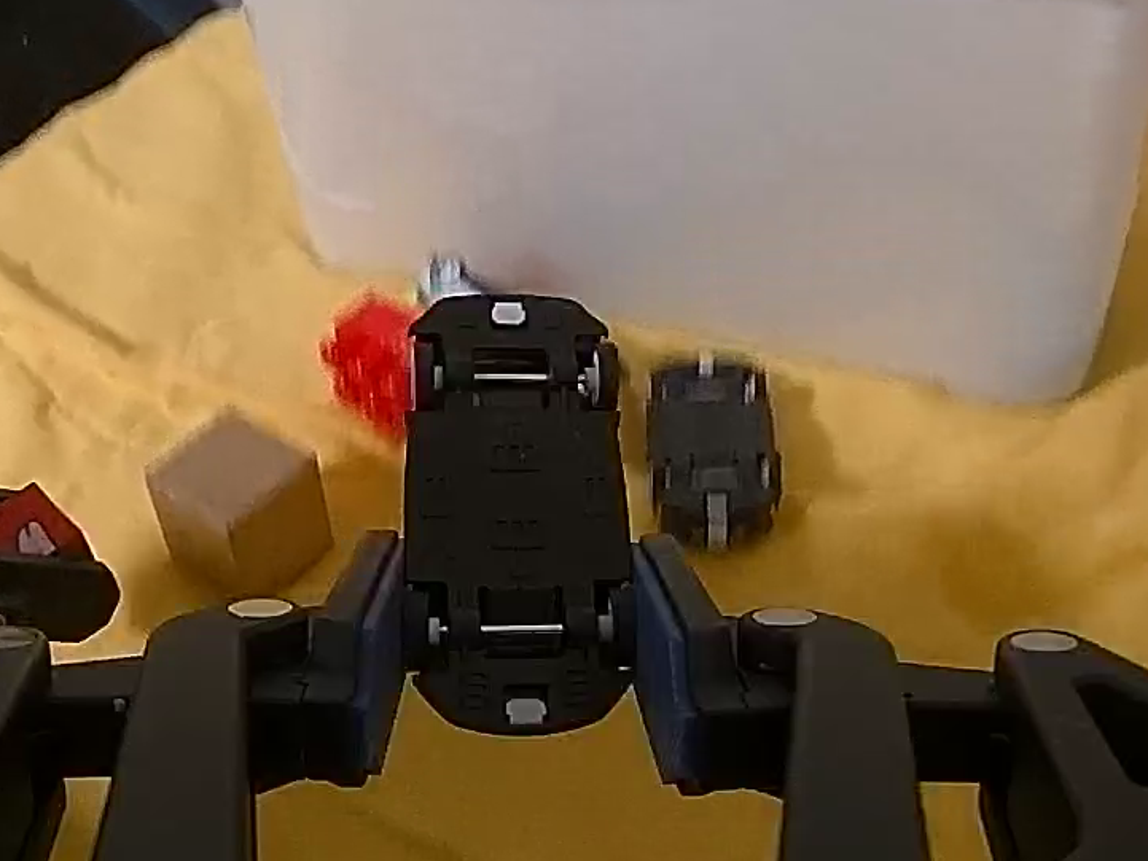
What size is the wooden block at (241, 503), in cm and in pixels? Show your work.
Actual size: about 4.1 cm
Endpoints: (191, 436), (295, 577)
Size in pixels = sqrt((295 - 191)^2 + (577 - 436)^2) = 175 px
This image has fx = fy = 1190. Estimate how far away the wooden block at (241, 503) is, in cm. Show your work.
Depth = focal length * actual size / size in pixels = 1190 * 4.1 / 175 = 27.9 cm
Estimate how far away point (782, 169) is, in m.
0.28
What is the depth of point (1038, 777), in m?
0.07
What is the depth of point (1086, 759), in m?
0.07
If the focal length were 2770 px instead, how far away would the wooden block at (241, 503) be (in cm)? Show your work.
Depth = focal length * actual size / size in pixels = 2770 * 4.1 / 175 = 64.9 cm
